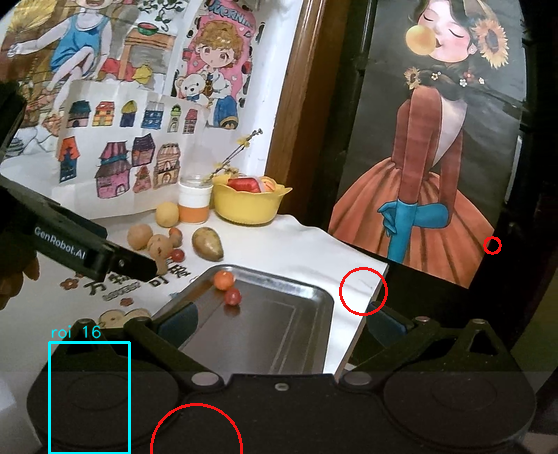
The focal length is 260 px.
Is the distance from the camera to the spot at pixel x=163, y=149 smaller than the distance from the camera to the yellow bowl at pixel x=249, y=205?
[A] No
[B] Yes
[B]
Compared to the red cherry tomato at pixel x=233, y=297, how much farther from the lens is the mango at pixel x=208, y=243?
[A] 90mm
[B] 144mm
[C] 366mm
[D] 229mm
[A]
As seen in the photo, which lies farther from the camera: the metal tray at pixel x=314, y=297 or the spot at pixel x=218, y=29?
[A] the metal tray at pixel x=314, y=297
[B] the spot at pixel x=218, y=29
[B]
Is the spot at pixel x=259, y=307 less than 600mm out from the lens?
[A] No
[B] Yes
[B]
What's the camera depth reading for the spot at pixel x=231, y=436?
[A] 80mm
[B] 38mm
[B]
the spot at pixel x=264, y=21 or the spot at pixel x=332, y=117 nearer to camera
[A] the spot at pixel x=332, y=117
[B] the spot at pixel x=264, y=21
[B]
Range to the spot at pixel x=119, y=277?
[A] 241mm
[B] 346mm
[B]
